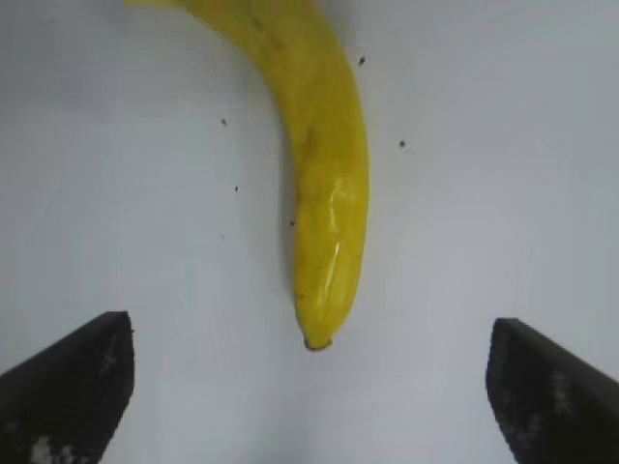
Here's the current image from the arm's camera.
* **depth to point column 100, row 373:** 10.4 cm
* **point column 182, row 215 camera distance:** 25.3 cm
* **point column 597, row 226 distance from viewpoint:** 25.8 cm
